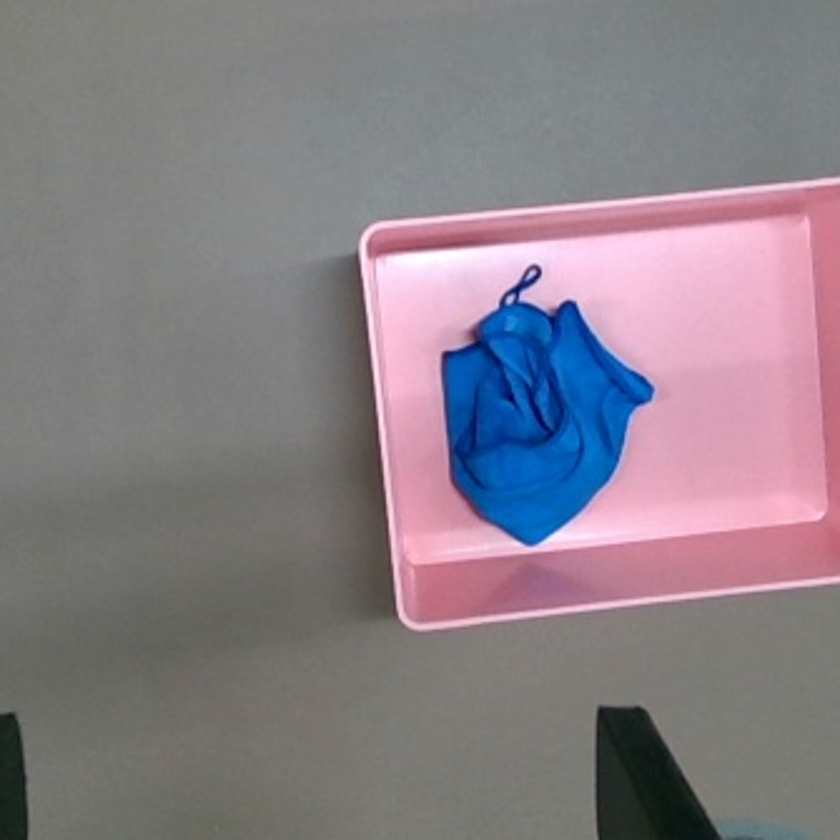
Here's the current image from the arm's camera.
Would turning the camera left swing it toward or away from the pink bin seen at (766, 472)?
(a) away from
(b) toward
(a)
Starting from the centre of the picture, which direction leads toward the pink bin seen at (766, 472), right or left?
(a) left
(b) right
(b)
